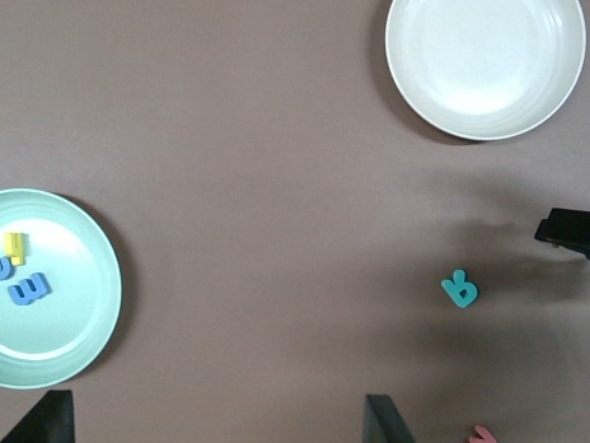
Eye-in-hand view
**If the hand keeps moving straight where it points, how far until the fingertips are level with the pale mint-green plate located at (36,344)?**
0.335 m

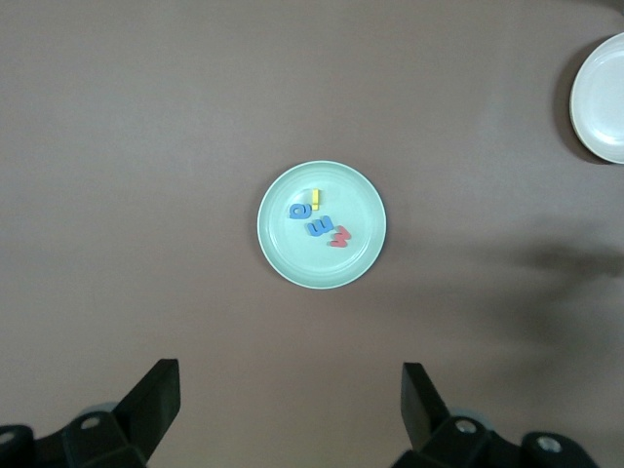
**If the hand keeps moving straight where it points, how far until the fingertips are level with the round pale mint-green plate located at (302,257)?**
0.448 m

